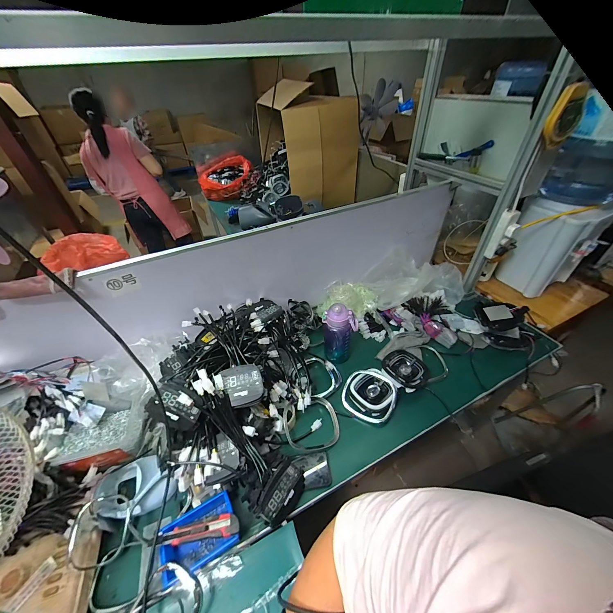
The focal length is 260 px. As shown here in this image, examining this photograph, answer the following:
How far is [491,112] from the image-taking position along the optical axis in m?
0.933

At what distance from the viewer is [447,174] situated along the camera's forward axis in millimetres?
1130

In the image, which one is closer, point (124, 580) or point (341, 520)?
point (341, 520)

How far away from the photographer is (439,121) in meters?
1.092

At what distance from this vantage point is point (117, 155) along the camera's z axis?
1.675 metres

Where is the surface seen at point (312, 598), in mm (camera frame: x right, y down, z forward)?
(7, 316, 286)

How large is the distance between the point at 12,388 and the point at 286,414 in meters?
0.683

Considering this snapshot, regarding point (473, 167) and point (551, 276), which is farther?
point (551, 276)

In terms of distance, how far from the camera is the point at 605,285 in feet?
3.652

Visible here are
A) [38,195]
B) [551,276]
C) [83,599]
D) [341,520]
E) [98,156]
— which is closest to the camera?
[341,520]

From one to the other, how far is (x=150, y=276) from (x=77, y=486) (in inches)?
21.10

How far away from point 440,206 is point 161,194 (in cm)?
184.3

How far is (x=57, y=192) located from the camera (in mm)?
2029

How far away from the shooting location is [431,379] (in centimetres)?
82.6

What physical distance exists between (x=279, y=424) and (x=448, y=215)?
4.256 ft

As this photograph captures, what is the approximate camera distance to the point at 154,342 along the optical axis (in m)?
0.762

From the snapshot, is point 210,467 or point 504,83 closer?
point 210,467

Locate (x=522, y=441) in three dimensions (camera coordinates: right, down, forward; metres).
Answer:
(1.095, 0.682, 1.332)

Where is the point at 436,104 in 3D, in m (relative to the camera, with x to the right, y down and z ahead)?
(0.535, -0.832, 1.085)

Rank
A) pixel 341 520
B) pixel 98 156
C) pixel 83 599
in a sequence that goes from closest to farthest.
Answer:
pixel 341 520
pixel 83 599
pixel 98 156

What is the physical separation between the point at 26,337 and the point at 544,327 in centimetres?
167.0

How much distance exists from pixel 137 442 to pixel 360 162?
1.938 m

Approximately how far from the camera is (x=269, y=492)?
55.6 centimetres
